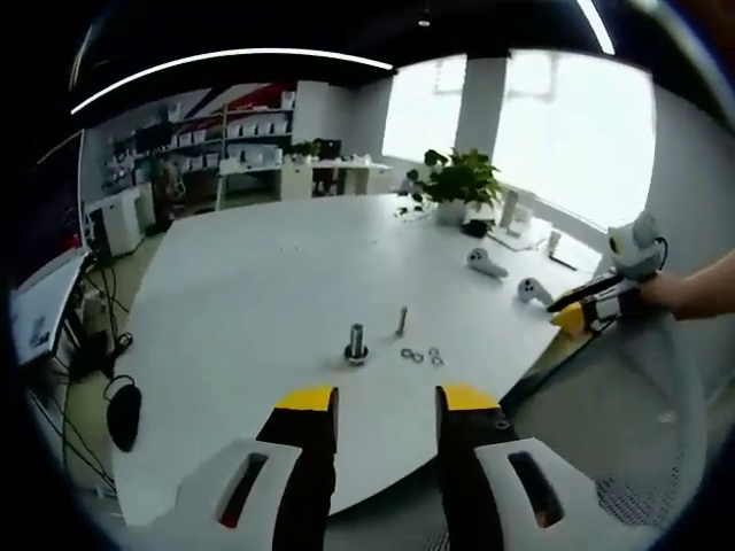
What distance is pixel (340, 133) from the camera at in feet?
=> 16.5
What distance is pixel (525, 212) from the camera at in feet?
=> 4.5
What distance is pixel (295, 98) from the camera at in feet?
=> 13.5
